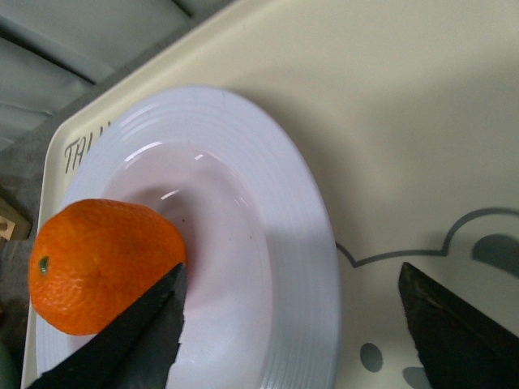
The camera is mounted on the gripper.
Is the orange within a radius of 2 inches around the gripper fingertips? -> no
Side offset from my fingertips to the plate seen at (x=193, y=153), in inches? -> left by 1.9 inches
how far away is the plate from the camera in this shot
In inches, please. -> 7.5 inches
